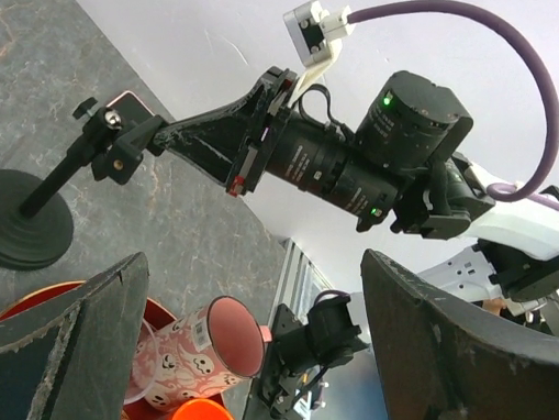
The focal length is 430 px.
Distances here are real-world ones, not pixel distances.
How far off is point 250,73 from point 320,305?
436 millimetres

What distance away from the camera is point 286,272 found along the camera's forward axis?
0.86m

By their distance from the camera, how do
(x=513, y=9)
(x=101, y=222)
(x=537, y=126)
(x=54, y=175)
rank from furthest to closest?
(x=537, y=126), (x=513, y=9), (x=101, y=222), (x=54, y=175)

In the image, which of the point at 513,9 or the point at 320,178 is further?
the point at 513,9

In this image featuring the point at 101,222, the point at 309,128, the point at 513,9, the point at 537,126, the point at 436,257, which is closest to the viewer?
the point at 309,128

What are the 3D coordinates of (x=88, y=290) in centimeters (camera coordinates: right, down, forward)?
(-4.7, 2.0, 10.3)

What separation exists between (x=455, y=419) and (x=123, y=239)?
1.698ft

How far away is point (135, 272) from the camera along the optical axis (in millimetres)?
132

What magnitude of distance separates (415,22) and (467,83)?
13.8 centimetres

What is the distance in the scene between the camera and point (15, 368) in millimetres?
67

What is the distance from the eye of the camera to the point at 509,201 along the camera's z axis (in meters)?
0.40

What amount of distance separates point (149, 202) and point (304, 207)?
1.242 feet

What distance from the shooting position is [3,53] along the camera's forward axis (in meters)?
0.53

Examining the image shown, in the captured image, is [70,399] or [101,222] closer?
[70,399]

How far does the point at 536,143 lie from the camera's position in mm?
781

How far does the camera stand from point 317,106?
0.81 m

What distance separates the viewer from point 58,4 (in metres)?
0.68

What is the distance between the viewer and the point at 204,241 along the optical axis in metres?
0.69

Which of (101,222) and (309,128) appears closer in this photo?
(309,128)

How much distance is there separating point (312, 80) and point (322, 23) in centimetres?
4.3

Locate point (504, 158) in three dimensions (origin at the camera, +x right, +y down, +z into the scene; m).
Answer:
(0.412, -0.094, 0.803)

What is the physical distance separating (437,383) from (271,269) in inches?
29.00

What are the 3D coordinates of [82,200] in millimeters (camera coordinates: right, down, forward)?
(-243, -12, 519)
